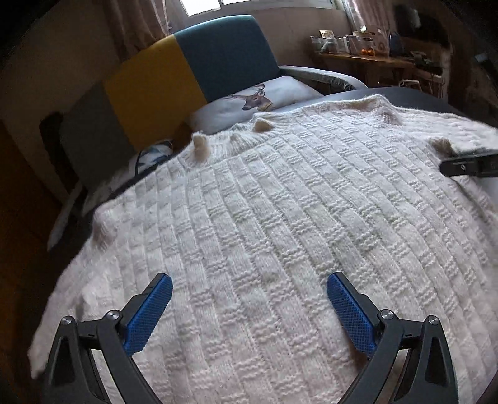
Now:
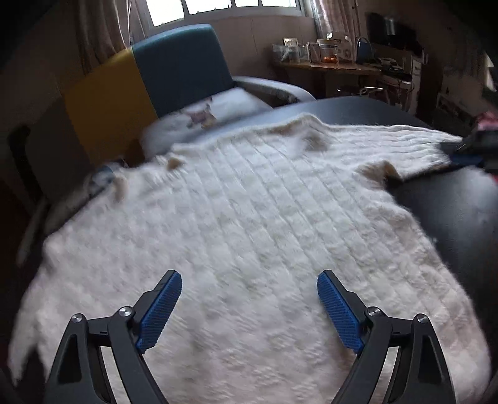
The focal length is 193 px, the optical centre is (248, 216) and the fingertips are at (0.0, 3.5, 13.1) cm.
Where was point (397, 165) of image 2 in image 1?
[453, 143]
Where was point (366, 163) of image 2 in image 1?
[435, 137]
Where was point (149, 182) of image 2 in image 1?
[239, 142]
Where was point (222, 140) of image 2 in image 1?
[306, 110]
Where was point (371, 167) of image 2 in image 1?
[439, 141]
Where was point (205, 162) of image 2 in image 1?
[296, 128]
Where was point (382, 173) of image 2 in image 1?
[446, 147]
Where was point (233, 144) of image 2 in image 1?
[318, 114]
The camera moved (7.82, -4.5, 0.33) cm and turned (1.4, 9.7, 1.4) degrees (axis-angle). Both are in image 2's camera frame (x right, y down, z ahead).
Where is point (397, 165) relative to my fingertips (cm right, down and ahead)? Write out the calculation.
Match in image 1: (453, 143)
Lens distortion: too large to triangulate
Depth ≈ 17.6 cm
Right of the camera ≈ 18.1 cm
Down from the camera ≈ -6.3 cm
From the fingertips = (right, down, depth) - fingertips = (18.1, -6.3, 17.6) - (0.0, 3.5, 13.1) = (18.1, -9.8, 4.5) cm
Between the fingers? no
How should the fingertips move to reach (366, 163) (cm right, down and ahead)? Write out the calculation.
Match in image 1: (435, 137)
Lens distortion: too large to triangulate
Depth ≈ 17.7 cm
Right of the camera ≈ 12.9 cm
Down from the camera ≈ -5.8 cm
From the fingertips = (right, down, depth) - fingertips = (12.9, -5.8, 17.7) - (0.0, 3.5, 13.1) = (12.9, -9.3, 4.6) cm
Between the fingers? no
